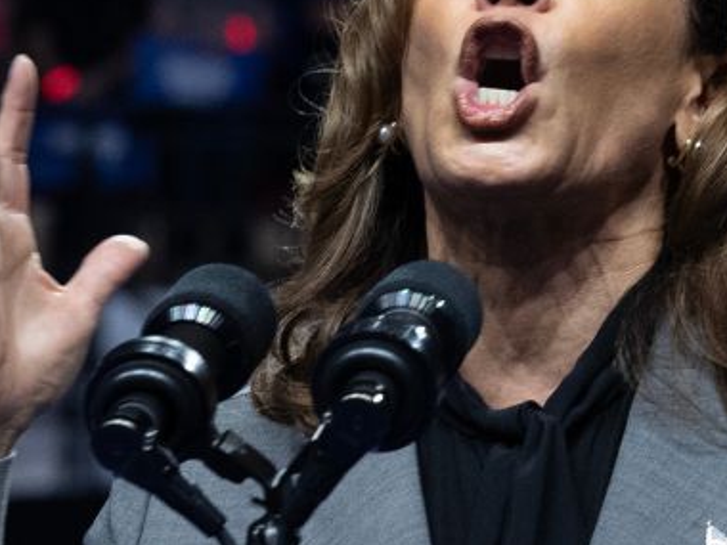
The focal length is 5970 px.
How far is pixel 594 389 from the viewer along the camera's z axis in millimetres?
3944

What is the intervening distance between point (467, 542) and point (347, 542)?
5.2 inches

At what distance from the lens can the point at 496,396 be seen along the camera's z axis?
4038 mm

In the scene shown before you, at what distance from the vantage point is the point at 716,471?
144 inches

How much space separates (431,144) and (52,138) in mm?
10450

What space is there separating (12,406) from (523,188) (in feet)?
1.49

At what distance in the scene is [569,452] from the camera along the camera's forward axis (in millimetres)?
3903

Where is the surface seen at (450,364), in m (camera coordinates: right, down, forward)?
(0.04, 0.05, 3.04)

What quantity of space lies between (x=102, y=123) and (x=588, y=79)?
10233 millimetres

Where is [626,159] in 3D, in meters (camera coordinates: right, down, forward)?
(0.18, -0.08, 4.03)

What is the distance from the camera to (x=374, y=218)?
14.1 ft

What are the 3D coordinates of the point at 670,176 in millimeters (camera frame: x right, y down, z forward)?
(218, -68, 4242)

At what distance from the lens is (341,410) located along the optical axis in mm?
2897

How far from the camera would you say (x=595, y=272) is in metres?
4.11

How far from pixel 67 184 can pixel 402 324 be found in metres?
11.2

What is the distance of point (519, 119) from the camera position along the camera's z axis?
3.86 meters

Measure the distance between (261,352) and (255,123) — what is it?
11.0m

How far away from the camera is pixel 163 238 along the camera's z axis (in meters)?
13.5
